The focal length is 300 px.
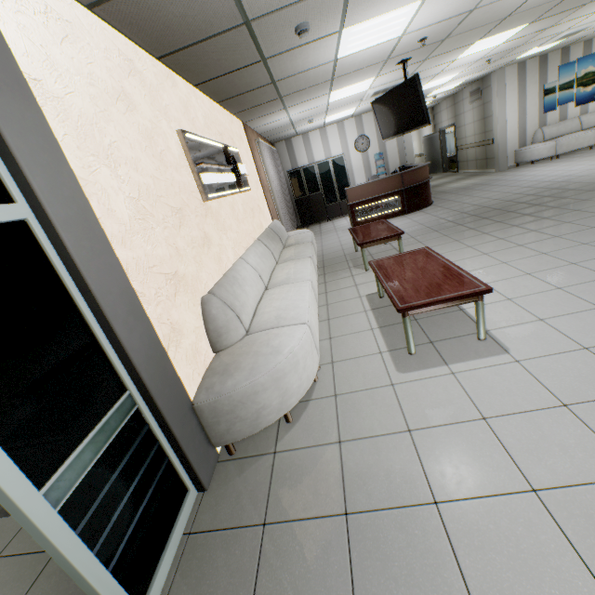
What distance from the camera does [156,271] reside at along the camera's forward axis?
86.3 inches

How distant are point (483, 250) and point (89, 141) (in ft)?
16.8

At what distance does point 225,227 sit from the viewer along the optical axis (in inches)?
153

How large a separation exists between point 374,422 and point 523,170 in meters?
11.7

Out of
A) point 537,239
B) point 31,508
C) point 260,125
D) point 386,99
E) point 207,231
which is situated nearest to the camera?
point 31,508

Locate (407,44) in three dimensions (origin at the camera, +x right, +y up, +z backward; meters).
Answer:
(1.79, 4.12, -4.84)

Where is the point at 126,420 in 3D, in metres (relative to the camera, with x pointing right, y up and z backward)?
(-0.97, -0.70, -1.69)

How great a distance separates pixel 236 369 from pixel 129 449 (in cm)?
82

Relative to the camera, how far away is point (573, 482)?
1545 millimetres

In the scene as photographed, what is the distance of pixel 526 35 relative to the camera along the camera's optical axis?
21.9ft

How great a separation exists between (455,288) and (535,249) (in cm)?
254

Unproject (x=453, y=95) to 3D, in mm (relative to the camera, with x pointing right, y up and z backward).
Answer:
(6927, 8995, -13234)

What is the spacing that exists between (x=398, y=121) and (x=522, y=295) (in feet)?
15.0

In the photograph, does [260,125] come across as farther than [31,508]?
Yes

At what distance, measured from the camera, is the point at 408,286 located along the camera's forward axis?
299 centimetres

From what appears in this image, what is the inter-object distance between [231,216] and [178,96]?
1.49 meters

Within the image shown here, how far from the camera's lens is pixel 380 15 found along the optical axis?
3.58 m

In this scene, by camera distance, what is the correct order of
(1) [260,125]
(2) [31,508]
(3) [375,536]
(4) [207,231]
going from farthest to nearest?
(1) [260,125] → (4) [207,231] → (3) [375,536] → (2) [31,508]

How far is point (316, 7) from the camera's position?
2.97 metres

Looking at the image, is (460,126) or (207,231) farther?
(460,126)

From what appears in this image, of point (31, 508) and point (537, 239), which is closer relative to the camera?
point (31, 508)

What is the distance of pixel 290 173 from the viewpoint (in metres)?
11.2

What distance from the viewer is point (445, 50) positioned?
588 cm
